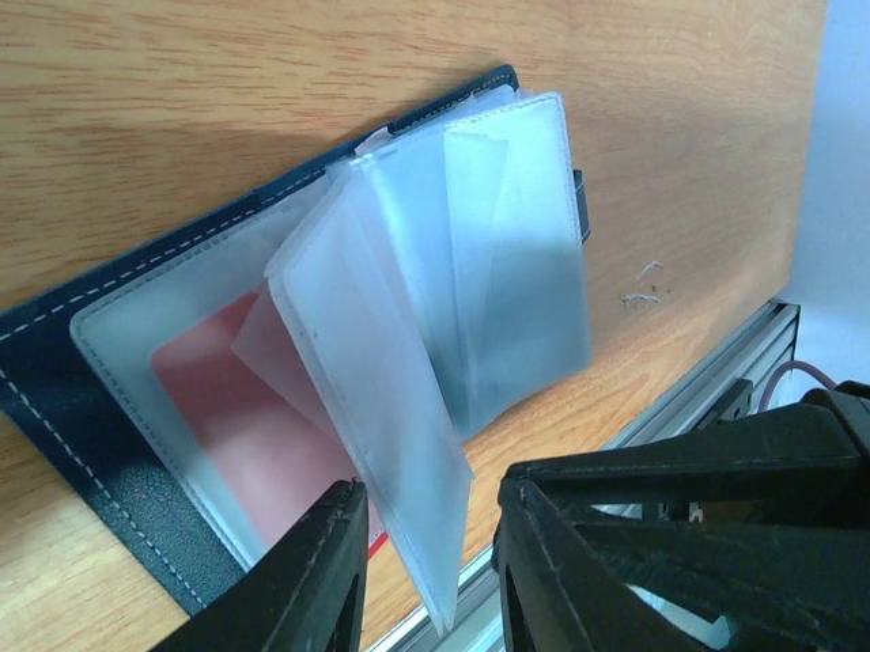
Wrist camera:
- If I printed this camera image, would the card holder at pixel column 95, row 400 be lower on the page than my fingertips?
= no
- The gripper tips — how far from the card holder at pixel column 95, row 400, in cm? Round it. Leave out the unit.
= 7
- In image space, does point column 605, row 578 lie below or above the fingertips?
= below
